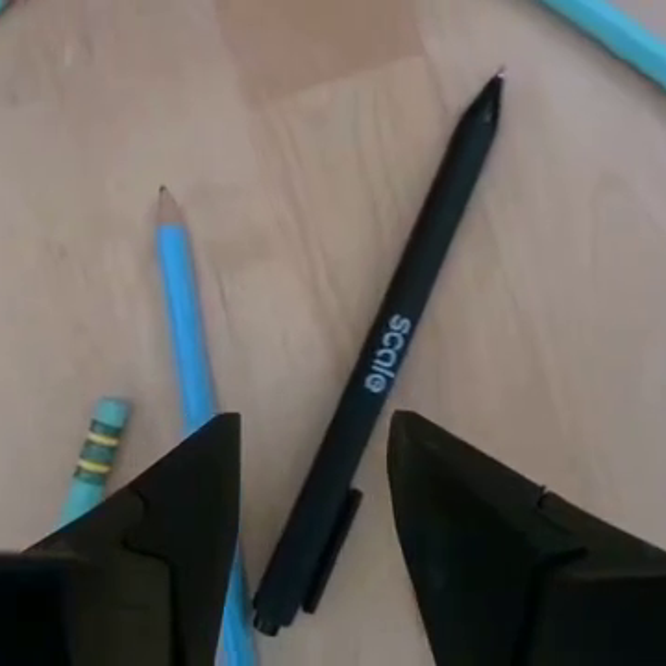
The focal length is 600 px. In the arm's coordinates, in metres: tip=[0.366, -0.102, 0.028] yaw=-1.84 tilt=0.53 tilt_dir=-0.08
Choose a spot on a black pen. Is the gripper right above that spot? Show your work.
Black pen: at (324, 505)
Going straight down, the gripper lands at: (317, 443)
Gap right in the image ≈ 0.002 m
Gap up in the image ≈ -0.014 m
Image right, in the arm's axes = (cos(yaw), sin(yaw)) = (cos(-1.84), sin(-1.84)) = (-0.266, -0.964)
Image up, in the arm's axes = (-sin(yaw), cos(yaw)) = (0.964, -0.266)
Move = gap right × image right + gap up × image up = 0.002 × (-0.266, -0.964) + (-0.014) × (0.964, -0.266) = (-0.014, 0.002) m
New position = tip + move = (0.366, -0.102) + (-0.014, 0.002) = (0.352, -0.100) m
Length of the move = √((-0.014)² + 0.002²) = 0.014 m
Lined up (within 0.02 m)? 0.014 < 0.02, so yes
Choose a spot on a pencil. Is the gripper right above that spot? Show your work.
Pencil: at (189, 348)
Going straight down, the gripper lands at: (317, 443)
Gap right in the image ≈ -0.030 m
Gap up in the image ≈ 0.023 m
Image right, in the arm's axes = (cos(yaw), sin(yaw)) = (cos(-1.84), sin(-1.84)) = (-0.266, -0.964)
Image up, in the arm's axes = (-sin(yaw), cos(yaw)) = (0.964, -0.266)
Move = gap right × image right + gap up × image up = -0.030 × (-0.266, -0.964) + 0.023 × (0.964, -0.266) = (0.030, 0.023) m
New position = tip + move = (0.366, -0.102) + (0.030, 0.023) = (0.396, -0.079) m
Length of the move = √(0.030² + 0.023²) = 0.038 m
Lined up (within 0.02 m)? 0.038 ≥ 0.02, so no
